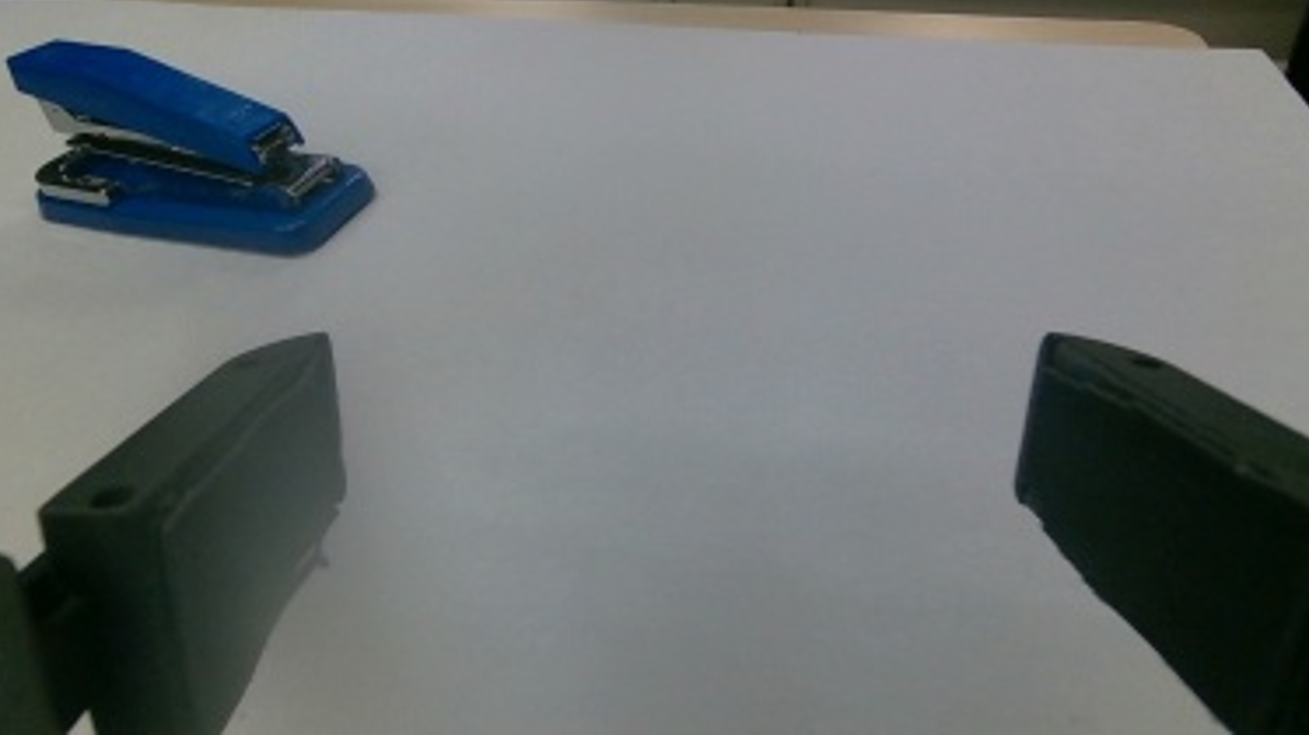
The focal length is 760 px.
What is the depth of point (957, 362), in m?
0.199
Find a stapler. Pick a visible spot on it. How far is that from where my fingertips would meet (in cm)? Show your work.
Where the fingertips would meet: pixel (668, 358), depth ≈ 11.2 cm
Stapler: pixel (183, 166), depth ≈ 27.4 cm
Ahead = object depth - fingertip depth = 27.4 - 11.2 = 16.2 cm
Right of the fingertips ≈ -16.2 cm
Down from the fingertips ≈ -6.0 cm
Total distance = sqrt(ahead^2 + right^2 + down^2) = sqrt(16.2^2 + (-16.2)^2 + (-6.0)^2) = 23.7 cm
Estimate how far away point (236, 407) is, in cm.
7.4
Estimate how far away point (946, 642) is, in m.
0.143
